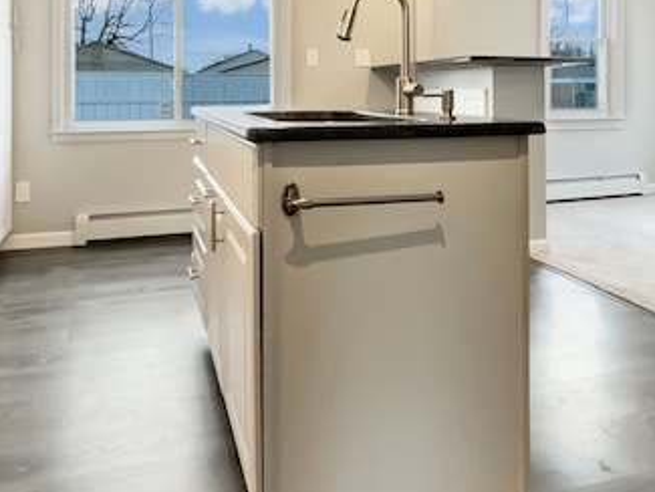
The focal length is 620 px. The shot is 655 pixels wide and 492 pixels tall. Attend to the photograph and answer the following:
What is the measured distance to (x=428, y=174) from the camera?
1338 millimetres

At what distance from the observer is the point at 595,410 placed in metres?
2.02

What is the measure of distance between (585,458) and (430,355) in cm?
66

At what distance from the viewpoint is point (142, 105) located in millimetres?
4189

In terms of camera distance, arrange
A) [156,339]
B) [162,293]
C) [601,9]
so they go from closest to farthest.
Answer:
[156,339]
[162,293]
[601,9]

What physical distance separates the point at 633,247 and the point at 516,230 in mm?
2945

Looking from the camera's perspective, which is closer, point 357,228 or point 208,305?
point 357,228

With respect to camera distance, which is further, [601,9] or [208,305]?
[601,9]

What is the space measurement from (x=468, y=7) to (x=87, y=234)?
11.6 ft

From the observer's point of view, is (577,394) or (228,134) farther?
(577,394)

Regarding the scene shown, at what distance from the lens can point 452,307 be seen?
142cm

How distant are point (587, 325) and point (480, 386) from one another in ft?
4.72

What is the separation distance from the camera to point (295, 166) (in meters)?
1.23

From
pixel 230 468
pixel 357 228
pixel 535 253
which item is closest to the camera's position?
pixel 357 228

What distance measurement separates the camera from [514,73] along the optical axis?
11.7ft

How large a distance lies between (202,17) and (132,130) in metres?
0.95

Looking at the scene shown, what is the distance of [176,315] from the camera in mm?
2779

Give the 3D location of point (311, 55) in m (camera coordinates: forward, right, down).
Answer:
(4.39, -0.12, -1.41)

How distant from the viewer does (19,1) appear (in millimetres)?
3673

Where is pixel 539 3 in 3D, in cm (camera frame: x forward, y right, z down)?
(529, 188, -217)

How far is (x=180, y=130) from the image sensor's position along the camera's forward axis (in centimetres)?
423

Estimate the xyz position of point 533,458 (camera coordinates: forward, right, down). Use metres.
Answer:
(1.78, 0.54, 0.55)

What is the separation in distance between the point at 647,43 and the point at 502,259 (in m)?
5.50
